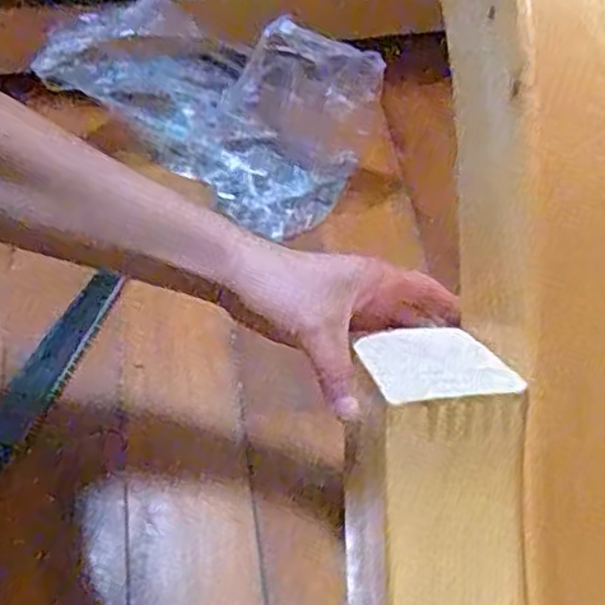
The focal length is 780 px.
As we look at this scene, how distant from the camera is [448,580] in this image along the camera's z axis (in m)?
0.378

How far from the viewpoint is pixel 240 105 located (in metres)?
0.730

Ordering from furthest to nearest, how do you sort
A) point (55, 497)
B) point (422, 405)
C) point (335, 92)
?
point (335, 92) > point (55, 497) > point (422, 405)

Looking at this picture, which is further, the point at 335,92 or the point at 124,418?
the point at 335,92

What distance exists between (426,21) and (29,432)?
0.508 meters

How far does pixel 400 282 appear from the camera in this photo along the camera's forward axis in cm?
44.3

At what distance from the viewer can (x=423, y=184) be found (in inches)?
29.96

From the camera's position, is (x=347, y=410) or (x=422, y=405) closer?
(x=422, y=405)

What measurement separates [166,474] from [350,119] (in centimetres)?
35.0

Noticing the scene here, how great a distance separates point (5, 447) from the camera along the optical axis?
1.853 ft

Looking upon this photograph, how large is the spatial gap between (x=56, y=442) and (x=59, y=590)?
110mm

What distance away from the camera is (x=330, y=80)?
695mm

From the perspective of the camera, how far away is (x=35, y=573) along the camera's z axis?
0.510 meters

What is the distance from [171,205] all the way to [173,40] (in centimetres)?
34.6

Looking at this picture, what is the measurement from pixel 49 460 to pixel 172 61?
37.4cm

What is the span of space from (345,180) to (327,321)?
31.8 cm

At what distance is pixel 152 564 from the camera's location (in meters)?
0.527

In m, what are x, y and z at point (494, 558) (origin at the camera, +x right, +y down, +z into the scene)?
(0.095, 0.126, 0.381)

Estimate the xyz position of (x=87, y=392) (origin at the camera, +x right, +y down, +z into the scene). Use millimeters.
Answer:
(-167, 70, 604)

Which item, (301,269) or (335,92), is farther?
(335,92)

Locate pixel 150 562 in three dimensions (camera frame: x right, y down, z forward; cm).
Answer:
(-10.4, 17.8, 52.8)

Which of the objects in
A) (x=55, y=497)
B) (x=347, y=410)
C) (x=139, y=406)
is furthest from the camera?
(x=139, y=406)

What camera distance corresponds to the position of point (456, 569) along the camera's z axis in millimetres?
378
